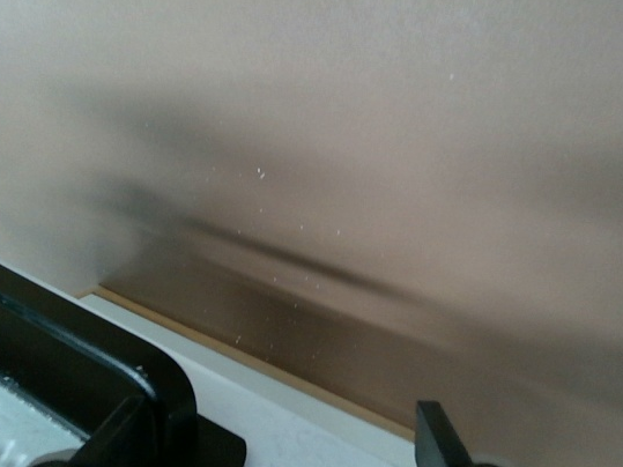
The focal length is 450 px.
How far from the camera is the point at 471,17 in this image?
19.5cm

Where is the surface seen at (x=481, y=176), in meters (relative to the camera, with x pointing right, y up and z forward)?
(0.081, 0.027, 0.213)

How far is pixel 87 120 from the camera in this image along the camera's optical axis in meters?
0.336

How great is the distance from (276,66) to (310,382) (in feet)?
0.680

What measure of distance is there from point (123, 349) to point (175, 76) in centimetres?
20.8

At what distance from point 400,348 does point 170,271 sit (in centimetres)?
18.5

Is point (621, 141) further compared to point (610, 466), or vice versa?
point (610, 466)

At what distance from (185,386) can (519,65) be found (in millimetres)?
183

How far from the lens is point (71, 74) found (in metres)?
0.330

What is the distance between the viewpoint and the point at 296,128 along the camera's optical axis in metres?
0.253

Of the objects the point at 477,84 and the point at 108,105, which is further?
the point at 108,105

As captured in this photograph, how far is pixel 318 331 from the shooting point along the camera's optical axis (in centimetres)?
29.3

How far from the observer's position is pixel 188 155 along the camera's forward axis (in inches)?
11.73

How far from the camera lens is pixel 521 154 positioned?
202 millimetres

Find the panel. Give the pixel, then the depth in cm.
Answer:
(316, 459), 13.3 cm

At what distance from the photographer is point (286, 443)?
13.7cm

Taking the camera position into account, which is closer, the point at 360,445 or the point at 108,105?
the point at 360,445

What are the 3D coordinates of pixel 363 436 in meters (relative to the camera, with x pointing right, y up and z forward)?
(0.032, -0.127, 0.274)
